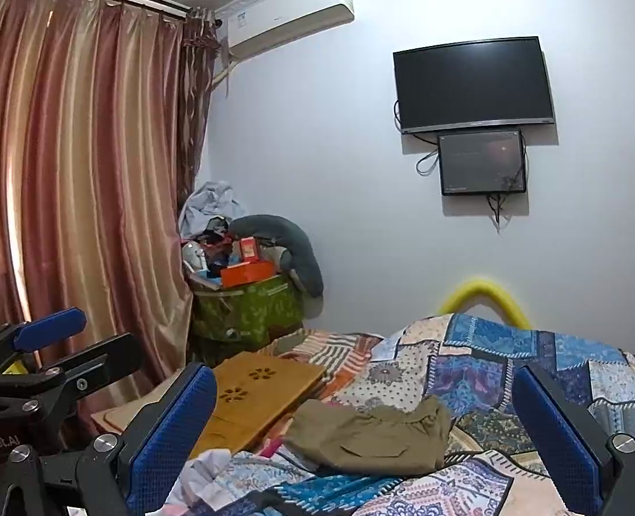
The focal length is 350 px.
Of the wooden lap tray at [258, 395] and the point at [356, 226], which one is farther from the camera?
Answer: It's the point at [356, 226].
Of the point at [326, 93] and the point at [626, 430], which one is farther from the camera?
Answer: It's the point at [326, 93].
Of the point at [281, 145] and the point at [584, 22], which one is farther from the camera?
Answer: It's the point at [281, 145].
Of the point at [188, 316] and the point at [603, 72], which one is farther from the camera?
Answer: It's the point at [188, 316].
